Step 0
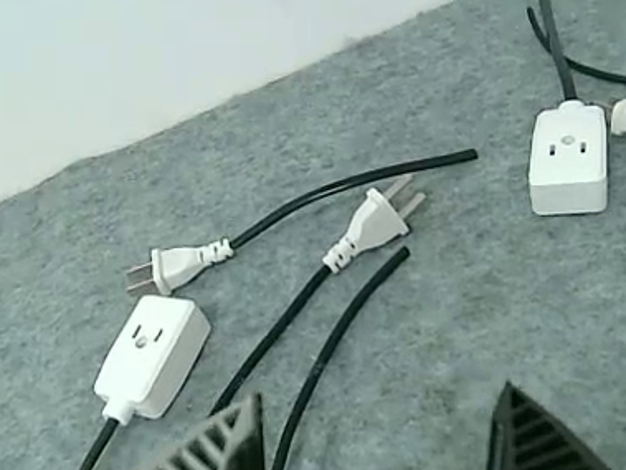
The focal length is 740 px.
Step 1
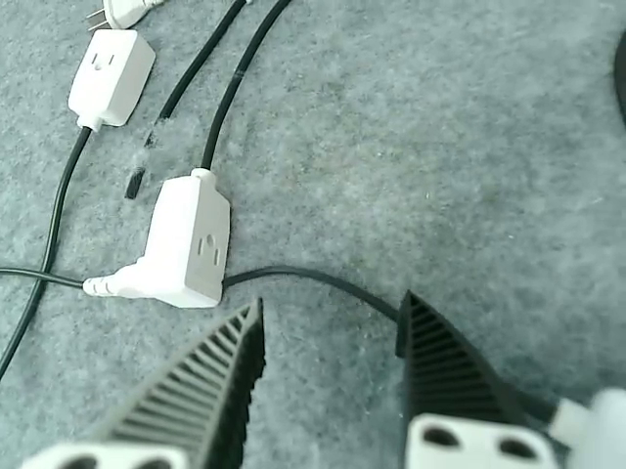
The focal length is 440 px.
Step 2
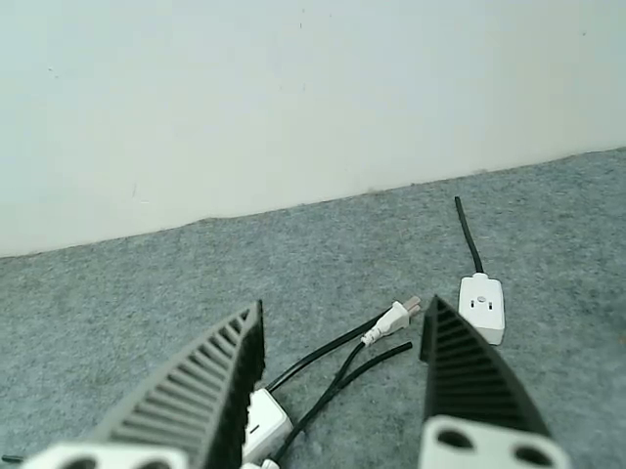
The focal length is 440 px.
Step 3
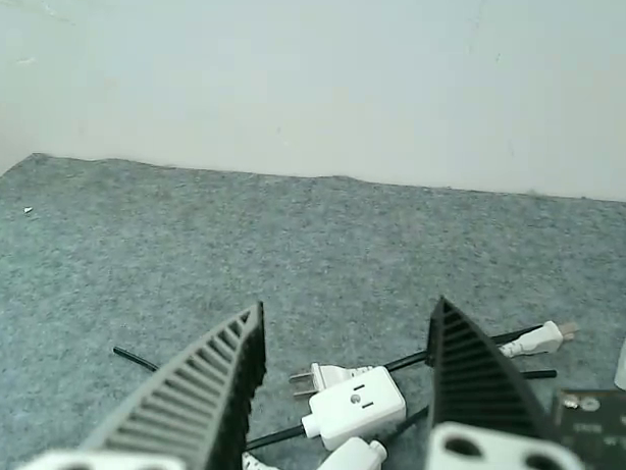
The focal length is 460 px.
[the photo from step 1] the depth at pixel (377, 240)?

17.4cm.

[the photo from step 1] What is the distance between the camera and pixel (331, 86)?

20.9cm.

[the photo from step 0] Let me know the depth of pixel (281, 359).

30.6cm.

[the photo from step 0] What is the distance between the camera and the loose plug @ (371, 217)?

32.6cm.

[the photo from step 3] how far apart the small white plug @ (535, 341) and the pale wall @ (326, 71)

28.1cm.

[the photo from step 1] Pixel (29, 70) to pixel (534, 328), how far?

32.3cm.

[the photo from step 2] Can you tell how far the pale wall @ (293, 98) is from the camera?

42.2cm.

